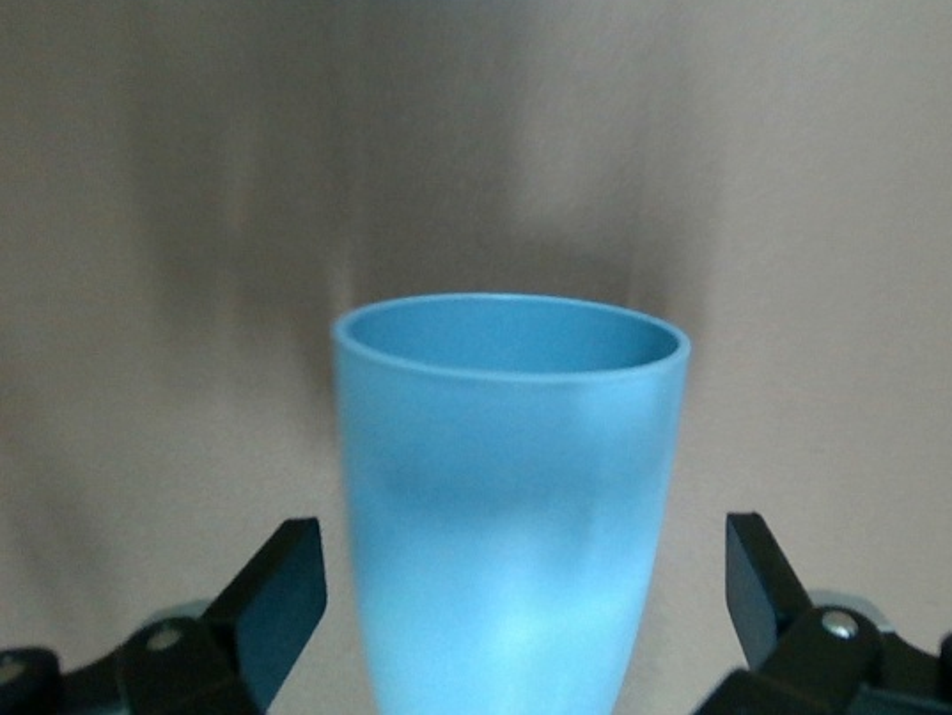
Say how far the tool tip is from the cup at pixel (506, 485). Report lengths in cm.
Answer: approximately 4.0 centimetres
